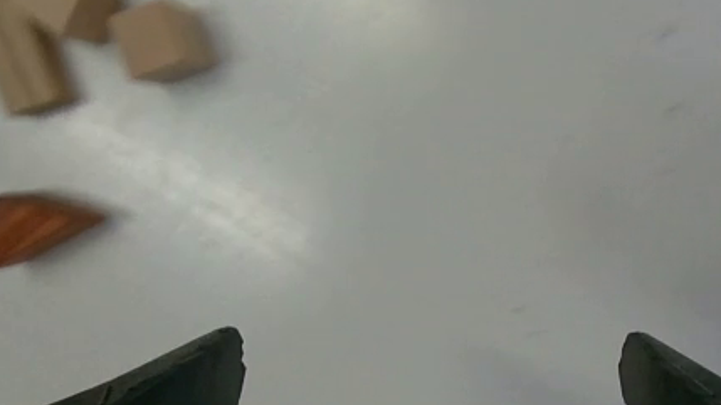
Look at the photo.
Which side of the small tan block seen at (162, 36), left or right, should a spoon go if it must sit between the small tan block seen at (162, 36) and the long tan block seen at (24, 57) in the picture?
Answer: left
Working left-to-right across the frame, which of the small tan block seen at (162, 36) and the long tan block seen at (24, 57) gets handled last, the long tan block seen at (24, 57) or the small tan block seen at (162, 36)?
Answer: the small tan block
